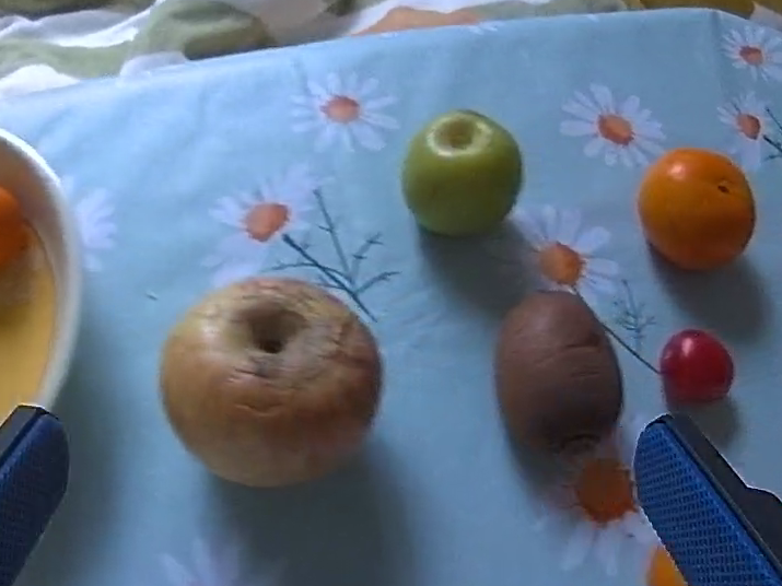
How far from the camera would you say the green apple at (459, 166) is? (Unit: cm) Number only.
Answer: 26.5
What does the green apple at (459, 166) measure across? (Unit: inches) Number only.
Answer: 1.9
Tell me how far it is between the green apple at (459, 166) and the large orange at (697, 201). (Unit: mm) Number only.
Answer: 108
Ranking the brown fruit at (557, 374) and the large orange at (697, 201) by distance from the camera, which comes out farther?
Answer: large orange
